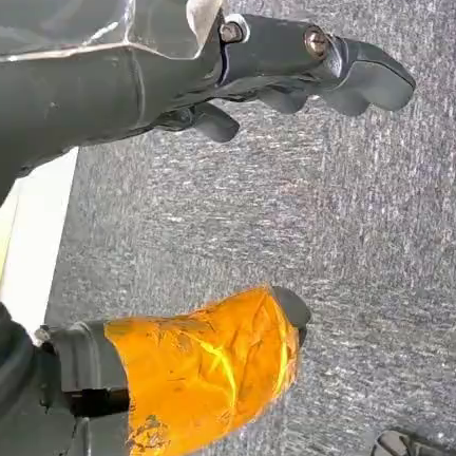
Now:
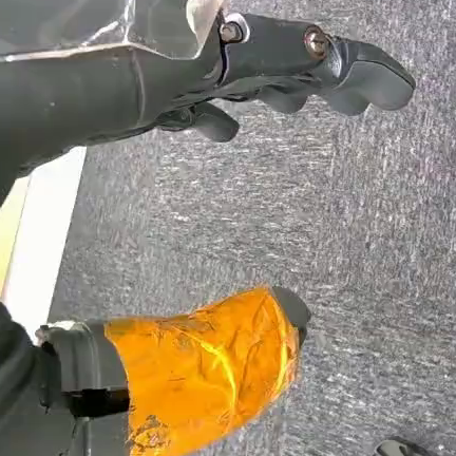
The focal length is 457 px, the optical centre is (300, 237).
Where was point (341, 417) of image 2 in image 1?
[341, 410]
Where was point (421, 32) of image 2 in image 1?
[407, 25]
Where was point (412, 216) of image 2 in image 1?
[404, 208]
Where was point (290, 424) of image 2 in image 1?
[291, 420]
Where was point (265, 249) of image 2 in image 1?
[260, 246]
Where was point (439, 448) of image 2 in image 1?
[439, 436]
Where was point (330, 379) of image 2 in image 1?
[329, 373]
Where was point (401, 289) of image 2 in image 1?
[396, 281]
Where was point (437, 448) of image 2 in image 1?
[437, 436]
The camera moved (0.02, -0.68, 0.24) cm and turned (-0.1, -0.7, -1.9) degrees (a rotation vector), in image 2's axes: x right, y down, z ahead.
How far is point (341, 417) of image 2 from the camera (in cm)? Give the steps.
In image 1: (341, 410)
Lens distortion: small
With the camera's turn undone = (341, 410) rotated by (0.1, 0.7, 1.9) degrees = (341, 411)
Shift in y = 411 - 417 = -6 px, too small to triangulate
Estimated depth ≈ 51.5 cm
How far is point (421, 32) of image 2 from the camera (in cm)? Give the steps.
In image 1: (407, 25)
Lens distortion: small
With the camera's turn undone = (407, 25) rotated by (0.1, 0.7, 1.9) degrees = (420, 27)
Shift in y = 27 - 32 = -5 px, too small to triangulate
Estimated depth ≈ 48.7 cm
